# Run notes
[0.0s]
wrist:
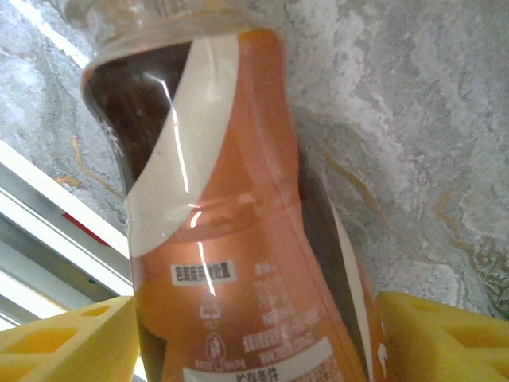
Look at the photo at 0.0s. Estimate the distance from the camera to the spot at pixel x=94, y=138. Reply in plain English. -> The depth of the spot at pixel x=94, y=138 is 3.3 inches.
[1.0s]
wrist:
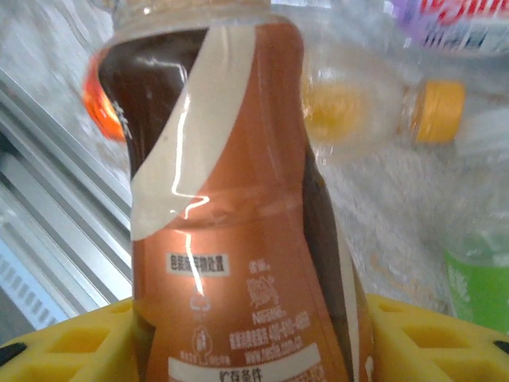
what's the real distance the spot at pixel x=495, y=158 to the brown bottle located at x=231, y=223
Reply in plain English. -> Measured in 3D, the distance from the spot at pixel x=495, y=158 to the brown bottle located at x=231, y=223 is 5.5 inches.
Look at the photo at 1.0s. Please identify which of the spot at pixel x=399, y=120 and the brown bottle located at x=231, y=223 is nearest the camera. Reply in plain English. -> Looking at the spot at pixel x=399, y=120 and the brown bottle located at x=231, y=223, what sits nearer the lens is the brown bottle located at x=231, y=223.
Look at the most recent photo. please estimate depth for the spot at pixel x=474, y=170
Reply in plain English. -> Measured from the camera, the spot at pixel x=474, y=170 is 6.9 inches away.
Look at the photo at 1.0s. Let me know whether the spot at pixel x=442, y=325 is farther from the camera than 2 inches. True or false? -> True.
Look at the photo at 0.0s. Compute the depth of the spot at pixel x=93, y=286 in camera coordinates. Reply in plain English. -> The estimated depth of the spot at pixel x=93, y=286 from the camera is 4.9 inches.
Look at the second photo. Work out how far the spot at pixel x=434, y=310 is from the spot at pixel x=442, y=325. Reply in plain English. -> The segment joining the spot at pixel x=434, y=310 and the spot at pixel x=442, y=325 has a length of 5.5 inches.
